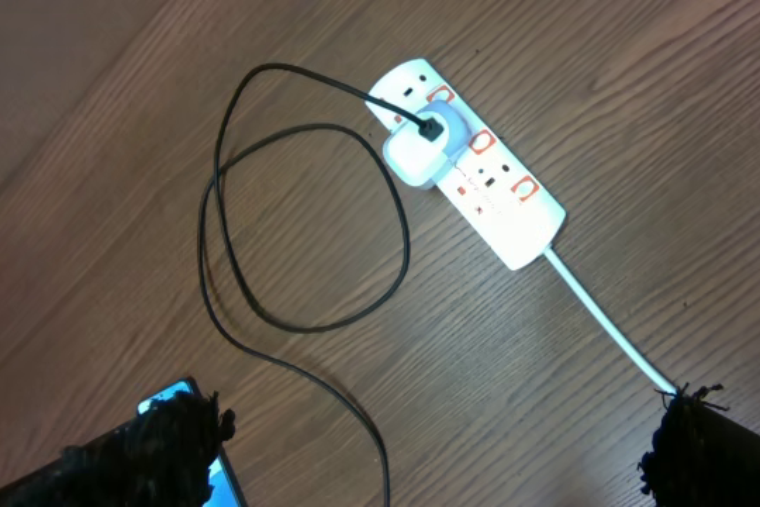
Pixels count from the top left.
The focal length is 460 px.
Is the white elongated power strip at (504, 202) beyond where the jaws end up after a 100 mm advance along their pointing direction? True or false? True.
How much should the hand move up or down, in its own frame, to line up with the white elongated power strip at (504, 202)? 48 mm down.
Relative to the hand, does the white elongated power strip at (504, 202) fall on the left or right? Right.
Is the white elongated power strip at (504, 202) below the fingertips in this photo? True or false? False.
